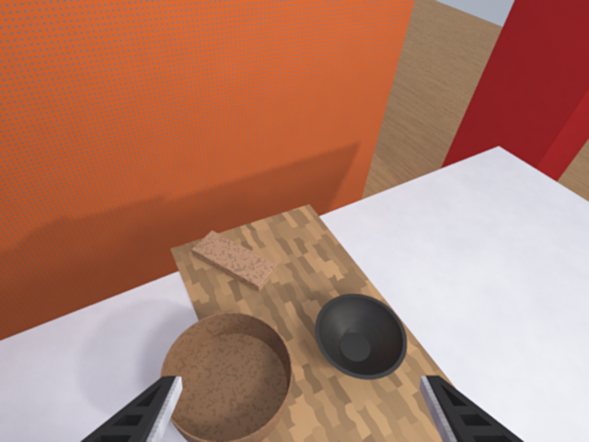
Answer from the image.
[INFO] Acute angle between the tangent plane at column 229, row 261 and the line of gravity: 90 degrees
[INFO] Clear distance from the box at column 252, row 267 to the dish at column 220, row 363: 5.5 centimeters
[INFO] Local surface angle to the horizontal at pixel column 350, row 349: 0 degrees
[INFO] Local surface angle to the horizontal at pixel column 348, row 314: 46 degrees
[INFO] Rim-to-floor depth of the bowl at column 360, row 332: 3.1 centimeters
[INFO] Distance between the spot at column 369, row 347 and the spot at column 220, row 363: 16.1 centimeters
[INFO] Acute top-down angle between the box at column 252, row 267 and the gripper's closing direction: 30 degrees
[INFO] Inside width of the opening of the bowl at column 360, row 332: 8.8 centimeters
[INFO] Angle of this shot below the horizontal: 45 degrees
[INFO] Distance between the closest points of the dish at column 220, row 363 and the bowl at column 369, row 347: 3.2 centimeters
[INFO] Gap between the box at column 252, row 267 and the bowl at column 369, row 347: 8.2 centimeters
